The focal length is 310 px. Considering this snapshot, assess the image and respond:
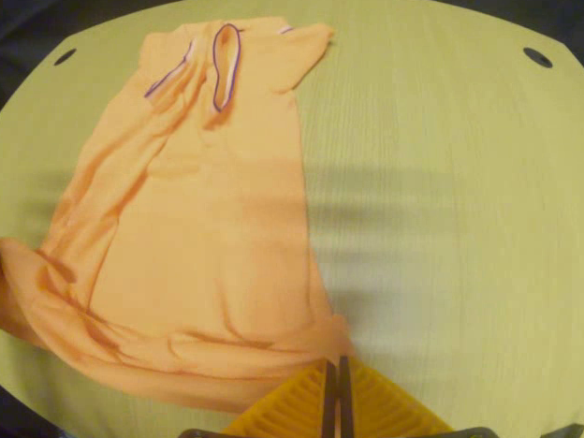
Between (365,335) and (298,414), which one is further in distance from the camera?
(365,335)

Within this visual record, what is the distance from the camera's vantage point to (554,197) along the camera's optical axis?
0.576 feet

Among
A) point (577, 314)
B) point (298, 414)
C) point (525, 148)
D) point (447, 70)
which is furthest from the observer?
point (447, 70)

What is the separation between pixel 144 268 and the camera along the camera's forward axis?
7.35 inches

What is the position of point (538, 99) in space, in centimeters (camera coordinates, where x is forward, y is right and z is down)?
(21.5, 23.8, -14.9)

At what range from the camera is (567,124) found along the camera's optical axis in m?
0.201

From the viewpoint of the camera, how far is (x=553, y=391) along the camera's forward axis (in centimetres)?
12.1

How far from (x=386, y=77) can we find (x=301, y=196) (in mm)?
149

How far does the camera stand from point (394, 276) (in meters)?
0.171

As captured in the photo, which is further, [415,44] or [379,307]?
[415,44]

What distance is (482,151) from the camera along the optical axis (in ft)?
0.645

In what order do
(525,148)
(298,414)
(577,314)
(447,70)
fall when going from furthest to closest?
(447,70), (525,148), (577,314), (298,414)

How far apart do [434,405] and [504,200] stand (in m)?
0.163

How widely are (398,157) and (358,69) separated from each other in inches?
4.41

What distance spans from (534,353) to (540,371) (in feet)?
0.057

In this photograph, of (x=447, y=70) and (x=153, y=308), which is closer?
(x=153, y=308)

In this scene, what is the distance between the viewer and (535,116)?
20.7 cm

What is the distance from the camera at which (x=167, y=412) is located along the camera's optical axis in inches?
6.03

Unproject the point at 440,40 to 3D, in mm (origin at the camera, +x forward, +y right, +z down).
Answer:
(256, 151, -229)

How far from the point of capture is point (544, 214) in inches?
6.76

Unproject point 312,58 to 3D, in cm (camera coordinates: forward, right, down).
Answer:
(24.9, 1.4, -16.9)

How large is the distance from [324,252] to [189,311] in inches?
3.64

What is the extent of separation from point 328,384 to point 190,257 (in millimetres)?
120
